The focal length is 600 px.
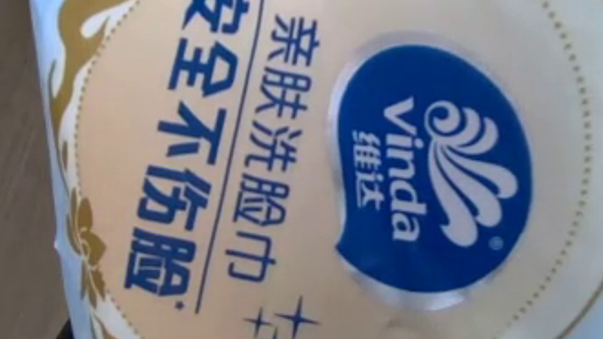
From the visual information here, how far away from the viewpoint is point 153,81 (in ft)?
0.209

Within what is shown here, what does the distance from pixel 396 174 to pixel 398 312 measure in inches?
0.57

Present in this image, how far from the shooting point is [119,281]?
6.6 centimetres

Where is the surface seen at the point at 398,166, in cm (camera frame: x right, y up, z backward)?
(1.0, 0.0, -6.1)

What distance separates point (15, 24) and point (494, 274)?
0.711 ft

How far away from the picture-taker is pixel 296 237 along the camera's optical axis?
0.204 ft

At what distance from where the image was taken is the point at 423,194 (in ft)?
0.198

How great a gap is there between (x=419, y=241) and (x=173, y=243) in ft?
0.085

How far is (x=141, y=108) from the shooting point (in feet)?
0.210

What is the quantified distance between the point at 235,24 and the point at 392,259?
0.095 feet

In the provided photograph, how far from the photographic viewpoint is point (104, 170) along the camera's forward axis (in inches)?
2.57

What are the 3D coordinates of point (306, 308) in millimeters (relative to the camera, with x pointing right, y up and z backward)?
(1, -15, -62)

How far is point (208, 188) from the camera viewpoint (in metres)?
0.063

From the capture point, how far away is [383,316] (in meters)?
0.061

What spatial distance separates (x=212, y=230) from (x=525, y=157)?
0.033m

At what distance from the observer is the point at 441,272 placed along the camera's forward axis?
0.060 metres

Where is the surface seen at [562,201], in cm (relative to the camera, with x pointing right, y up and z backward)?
(2.6, -0.3, -5.9)

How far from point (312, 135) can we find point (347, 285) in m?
0.016
